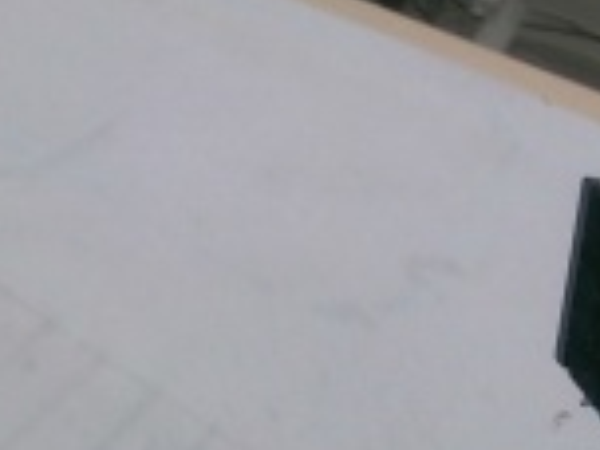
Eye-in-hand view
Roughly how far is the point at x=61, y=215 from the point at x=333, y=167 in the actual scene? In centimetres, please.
Between the point at x=61, y=215 and the point at x=333, y=167, the distance is 11.3 centimetres.
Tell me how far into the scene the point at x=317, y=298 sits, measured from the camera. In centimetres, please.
Along the camera's viewing axis, the point at x=317, y=298 is 28.6 centimetres out.
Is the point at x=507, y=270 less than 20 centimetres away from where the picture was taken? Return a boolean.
false
